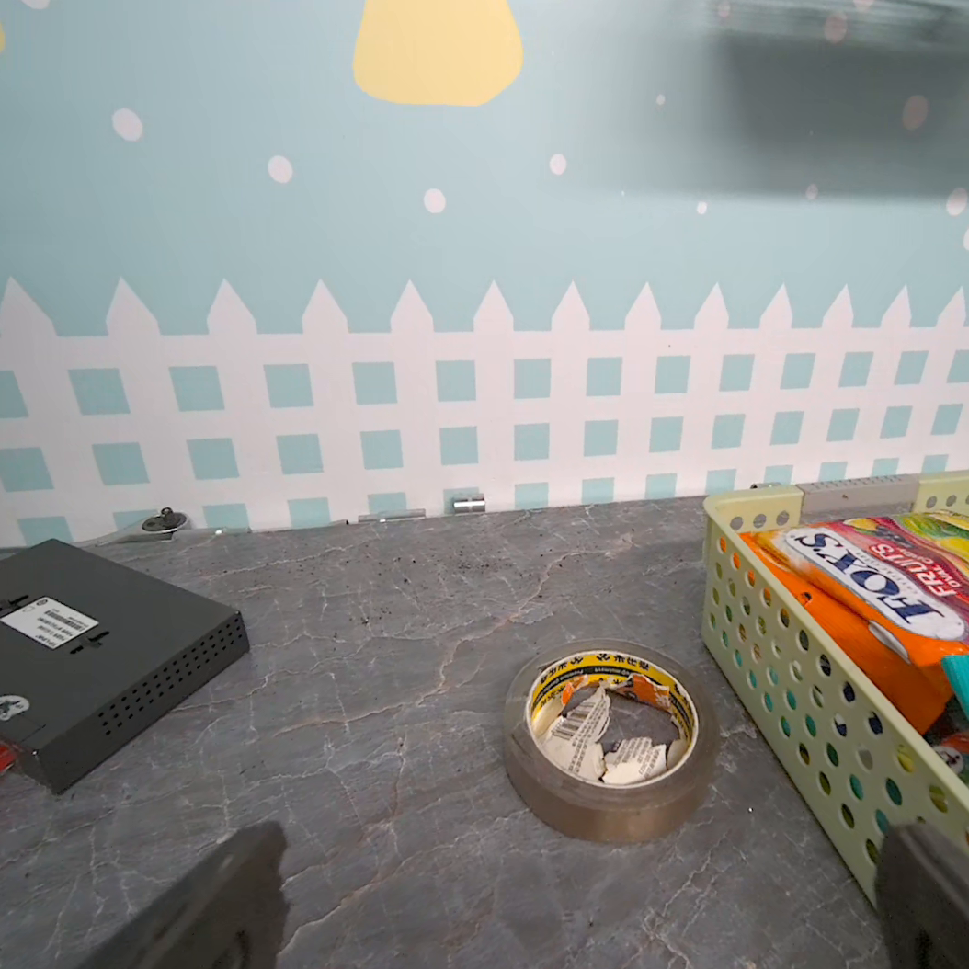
- Wider than 21 cm? I mean the tape roll at <609, 815>.
- no
